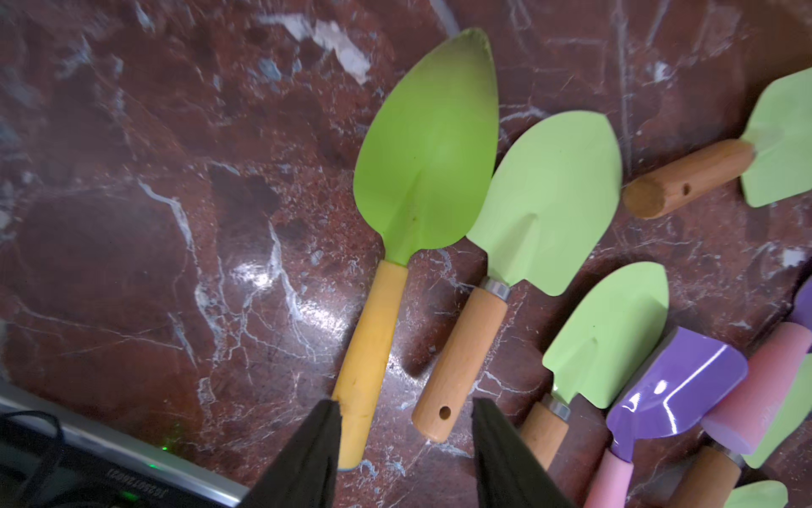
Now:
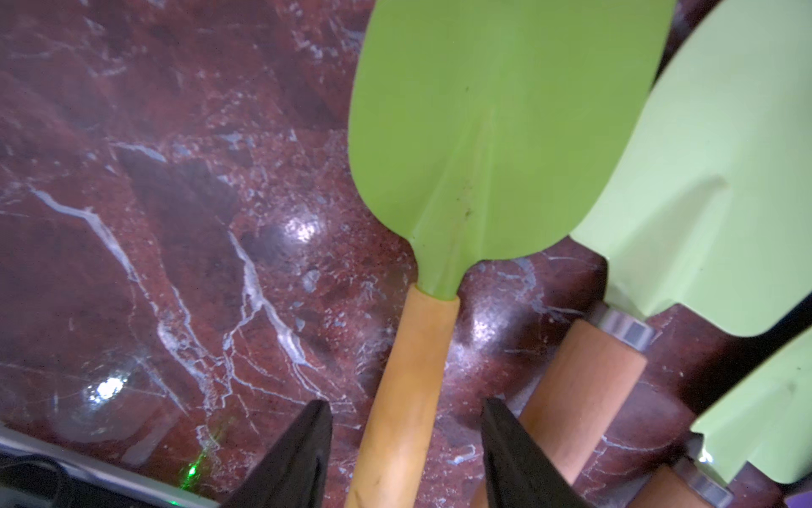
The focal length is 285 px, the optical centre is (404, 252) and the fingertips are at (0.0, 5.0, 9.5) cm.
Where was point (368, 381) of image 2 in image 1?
[345, 335]
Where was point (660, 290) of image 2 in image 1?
[512, 268]
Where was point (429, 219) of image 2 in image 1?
[393, 221]
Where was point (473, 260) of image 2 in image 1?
[417, 248]
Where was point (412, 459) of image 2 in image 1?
[376, 365]
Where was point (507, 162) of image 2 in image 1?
[435, 194]
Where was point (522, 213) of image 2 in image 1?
[442, 222]
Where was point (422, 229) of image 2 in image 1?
[389, 227]
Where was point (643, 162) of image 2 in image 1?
[498, 202]
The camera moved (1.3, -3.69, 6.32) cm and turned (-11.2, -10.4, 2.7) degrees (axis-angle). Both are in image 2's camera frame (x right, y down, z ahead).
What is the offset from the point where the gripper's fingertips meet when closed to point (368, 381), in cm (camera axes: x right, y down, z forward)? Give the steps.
In image 1: (345, 335)
Lens distortion: small
Corrected for the turn = (345, 335) rotated by (11.2, 10.4, -2.7) degrees = (401, 277)
Shift in y = 277 − 381 = -104 px
Pixels from centre = 277 − 252 = 25 px
Depth = (focal length × move down − pixels from centre × move ahead) ÷ shift = (285 × (-3.69) − 25 × 6.32) ÷ (-104) = (-1051.65 − 158) ÷ (-104) = -1209.65 ÷ (-104) = 11.6 cm
Right of the camera ≈ -1.4 cm
Down from the camera ≈ 4.9 cm
Offset = (right, down, depth) − fingertips = (-1.4, 4.9, 11.6) − (0.0, 5.0, 9.5) = (-1.4, -0.1, 2.1) cm
Is that point where the fingertips would close? no
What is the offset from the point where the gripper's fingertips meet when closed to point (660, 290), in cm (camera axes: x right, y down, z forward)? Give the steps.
In image 1: (512, 268)
Lens distortion: small
Corrected for the turn = (512, 268) rotated by (11.2, 10.4, -2.7) degrees = (577, 204)
Shift in y = 204 − 290 = -86 px
Pixels from centre = 204 − 252 = -48 px
Depth = (focal length × move down − pixels from centre × move ahead) ÷ shift = (285 × (-3.69) − (-48) × 6.32) ÷ (-86) = (-1051.65 − (-303.36)) ÷ (-86) = -748.29 ÷ (-86) = 8.7 cm
Right of the camera = (x − centre x) × depth ÷ focal length = (660 − 404) × 8.7 ÷ 285 = 7.8 cm
Down from the camera = (y − centre y) × depth ÷ focal length = (290 − 252) × 8.7 ÷ 285 = 1.2 cm
Offset = (right, down, depth) − fingertips = (7.8, 1.2, 8.7) − (0.0, 5.0, 9.5) = (7.8, -3.8, -0.8) cm
Is that point where the fingertips would close? no
